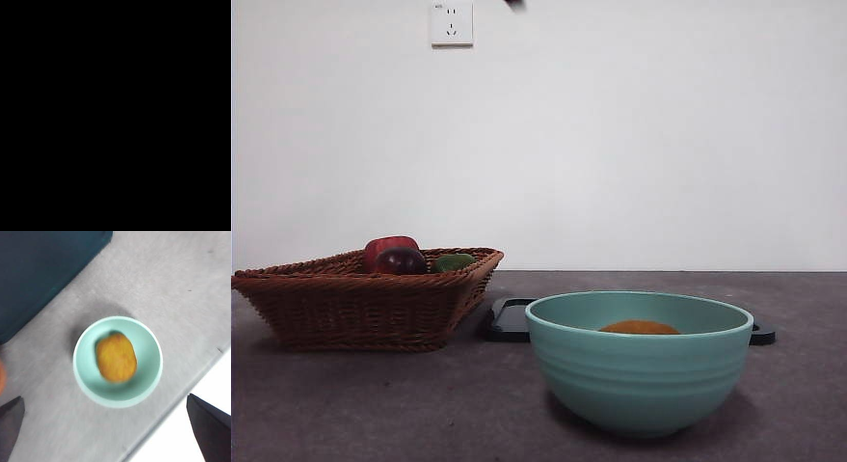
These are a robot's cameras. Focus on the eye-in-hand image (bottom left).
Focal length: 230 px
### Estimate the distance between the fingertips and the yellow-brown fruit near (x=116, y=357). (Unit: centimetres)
20.1 cm, roughly.

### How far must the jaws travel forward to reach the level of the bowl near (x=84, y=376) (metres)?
About 0.186 m along the axis.

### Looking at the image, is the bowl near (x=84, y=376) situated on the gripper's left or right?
From what I can see, left.

